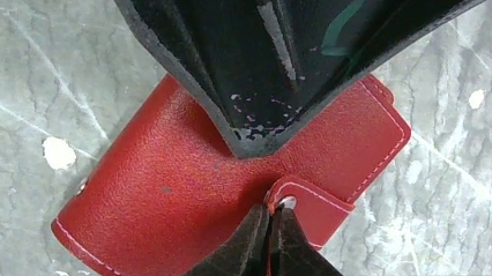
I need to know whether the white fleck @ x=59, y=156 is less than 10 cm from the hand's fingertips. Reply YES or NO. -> YES
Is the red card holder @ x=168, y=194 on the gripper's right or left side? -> left
